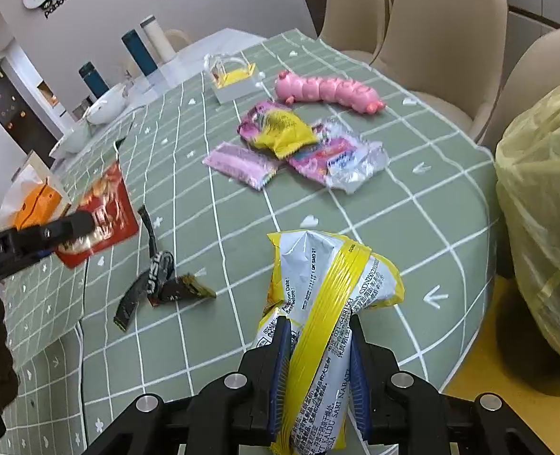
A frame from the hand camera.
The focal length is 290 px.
[INFO] more distant of the spot at pixel x=87, y=325 / the spot at pixel x=114, y=383: the spot at pixel x=87, y=325
[INFO] farther one between the spot at pixel x=459, y=417 and the spot at pixel x=446, y=183: the spot at pixel x=446, y=183
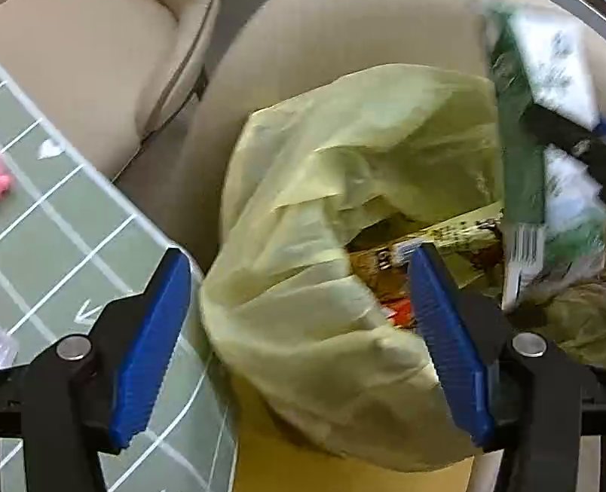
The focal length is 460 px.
[INFO] more distant of the spot at pixel x=395, y=237 / the spot at pixel x=19, y=328: the spot at pixel x=395, y=237
[INFO] farther one between the spot at pixel x=249, y=297 and the spot at pixel x=530, y=396: the spot at pixel x=249, y=297
